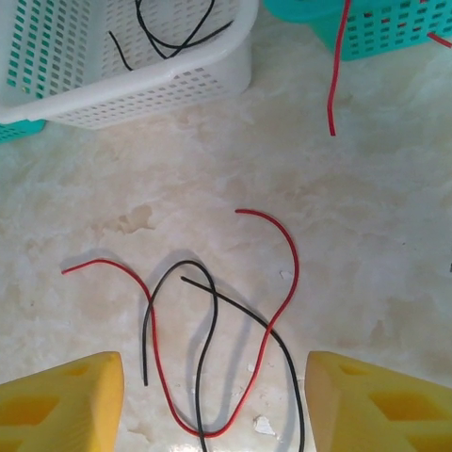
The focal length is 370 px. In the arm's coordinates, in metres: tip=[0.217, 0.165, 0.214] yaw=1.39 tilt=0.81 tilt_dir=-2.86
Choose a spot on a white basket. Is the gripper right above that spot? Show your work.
White basket: pixel (56, 68)
Going straight down, the gripper lands at: (330, 340)
Offset right in the picture ≈ -0.255 m
Offset up in the picture ≈ 0.281 m
Picture right, in the arm's axes = (cos(yaw), sin(yaw)) = (cos(1.39), sin(1.39)) = (0.180, 0.984)
Picture up, in the arm's axes = (-sin(yaw), cos(yaw)) = (-0.984, 0.180)
Move = offset right × picture right + offset up × picture up = -0.255 × (0.180, 0.984) + 0.281 × (-0.984, 0.180) = (-0.322, -0.200) m
Goal = tip + move = (0.217, 0.165) + (-0.322, -0.200) = (-0.105, -0.035) m
Length of the move = √((-0.322)² + (-0.200)²) = 0.379 m
Lined up (within 0.02 m)? 0.379 ≥ 0.02, so no
